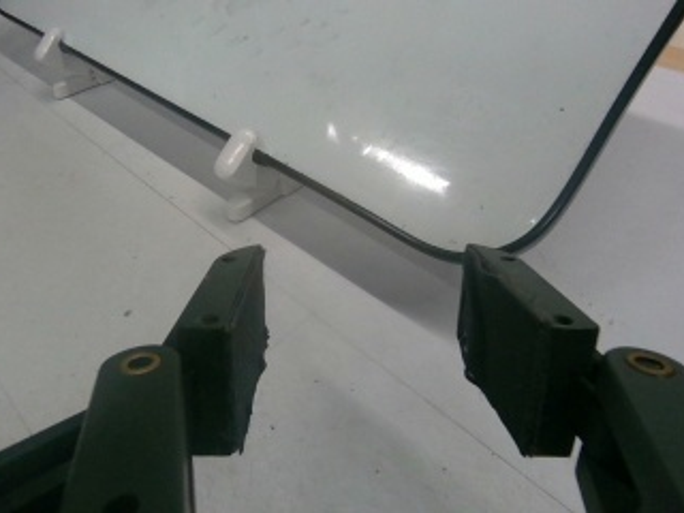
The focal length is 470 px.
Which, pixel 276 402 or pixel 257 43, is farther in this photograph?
pixel 257 43

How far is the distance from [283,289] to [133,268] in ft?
0.207

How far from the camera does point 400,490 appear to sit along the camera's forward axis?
132 mm

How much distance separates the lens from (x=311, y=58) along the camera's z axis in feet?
0.609

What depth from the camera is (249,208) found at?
20.4cm

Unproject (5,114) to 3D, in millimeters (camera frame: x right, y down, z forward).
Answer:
(-200, -85, 266)

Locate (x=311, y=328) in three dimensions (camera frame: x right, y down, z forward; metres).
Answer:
(-0.011, 0.026, 0.169)

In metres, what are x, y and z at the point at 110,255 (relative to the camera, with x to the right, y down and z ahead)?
(-0.098, 0.000, 0.191)

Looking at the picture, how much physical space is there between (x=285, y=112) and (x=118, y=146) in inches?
4.47

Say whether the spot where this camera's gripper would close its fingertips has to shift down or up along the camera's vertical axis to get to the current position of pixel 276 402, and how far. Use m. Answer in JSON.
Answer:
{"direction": "down", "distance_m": 0.041}

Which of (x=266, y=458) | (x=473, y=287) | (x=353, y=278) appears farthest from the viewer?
(x=353, y=278)

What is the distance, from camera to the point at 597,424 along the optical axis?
0.070 meters

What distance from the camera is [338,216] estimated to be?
208mm

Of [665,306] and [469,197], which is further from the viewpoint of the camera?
[665,306]

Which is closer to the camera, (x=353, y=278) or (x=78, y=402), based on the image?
(x=78, y=402)

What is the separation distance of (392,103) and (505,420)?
0.119m

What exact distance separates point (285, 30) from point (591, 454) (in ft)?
0.607

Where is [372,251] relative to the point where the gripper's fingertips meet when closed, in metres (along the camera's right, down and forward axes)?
(0.009, -0.009, 0.082)

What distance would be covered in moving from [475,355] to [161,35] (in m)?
0.217

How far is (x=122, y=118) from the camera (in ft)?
0.863

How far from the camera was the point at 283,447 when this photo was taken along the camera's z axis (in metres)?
0.139

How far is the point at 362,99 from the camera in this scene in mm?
173

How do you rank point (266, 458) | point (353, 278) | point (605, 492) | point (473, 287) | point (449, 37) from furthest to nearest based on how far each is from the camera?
1. point (353, 278)
2. point (449, 37)
3. point (266, 458)
4. point (473, 287)
5. point (605, 492)

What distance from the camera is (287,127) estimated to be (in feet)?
0.606

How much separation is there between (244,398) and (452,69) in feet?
0.434

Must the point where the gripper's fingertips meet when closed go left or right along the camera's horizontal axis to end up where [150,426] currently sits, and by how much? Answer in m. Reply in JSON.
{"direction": "left", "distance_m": 0.027}

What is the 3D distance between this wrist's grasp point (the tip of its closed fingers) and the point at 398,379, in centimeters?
5.7
